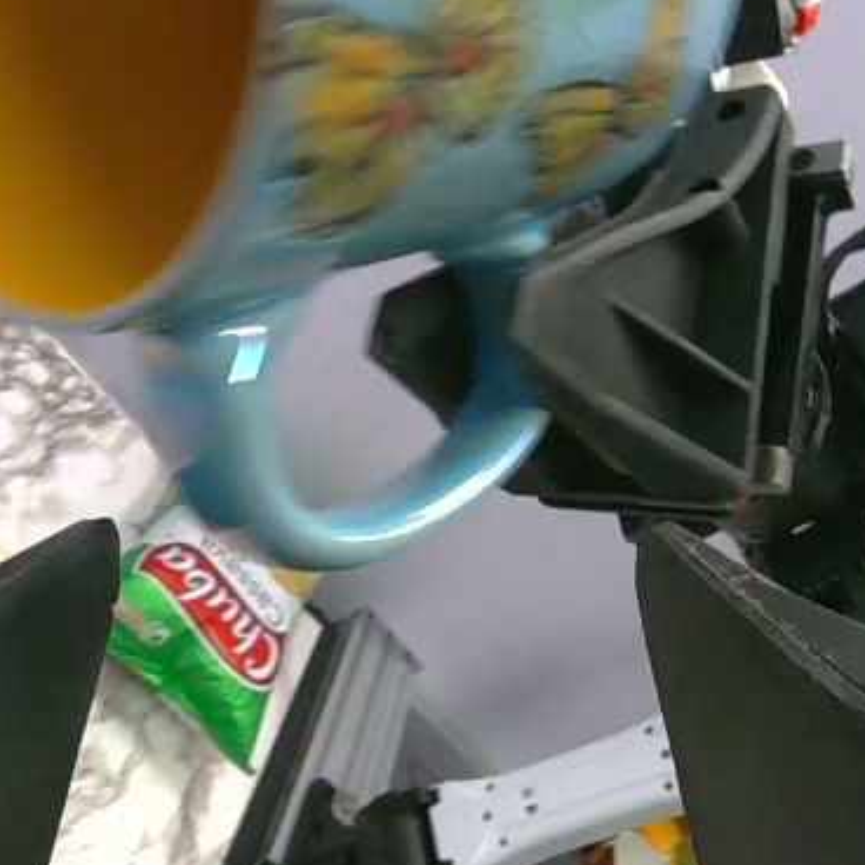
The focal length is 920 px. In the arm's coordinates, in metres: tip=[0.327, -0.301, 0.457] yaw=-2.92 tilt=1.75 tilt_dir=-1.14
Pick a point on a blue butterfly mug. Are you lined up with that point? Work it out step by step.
Blue butterfly mug: at (153, 88)
Spot straight below the gripper: (373, 538)
Error right in the picture ≈ -0.069 m
Error up in the picture ≈ 0.003 m
Picture right, in the arm's axes = (cos(yaw), sin(yaw)) = (cos(-2.92), sin(-2.92)) = (-0.976, -0.220)
Picture up, in the arm's axes = (-sin(yaw), cos(yaw)) = (0.220, -0.976)
Move = error right · picture right + error up · picture up = -0.069 · (-0.976, -0.220) + 0.003 · (0.220, -0.976) = (0.068, 0.012) m
Goal = tip + move = (0.327, -0.301) + (0.068, 0.012) = (0.395, -0.289) m
Length of the move = √(0.068² + 0.012²) = 0.069 m
Lined up (within 0.02 m)? 0.069 ≥ 0.02, so no
